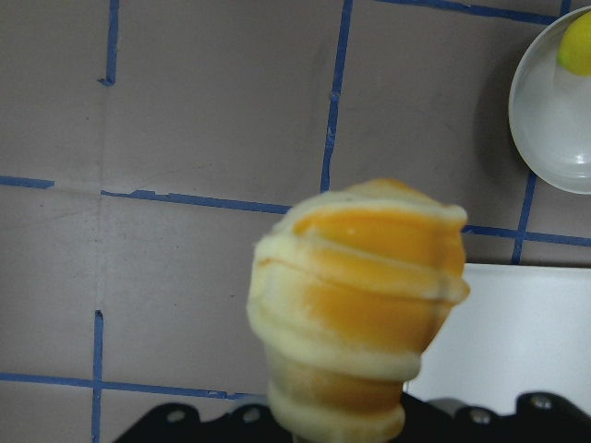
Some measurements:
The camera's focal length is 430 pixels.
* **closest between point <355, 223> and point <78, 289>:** point <355, 223>
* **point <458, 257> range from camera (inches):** 4.4
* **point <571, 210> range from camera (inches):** 19.8
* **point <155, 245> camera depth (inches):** 19.4
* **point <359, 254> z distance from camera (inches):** 4.1
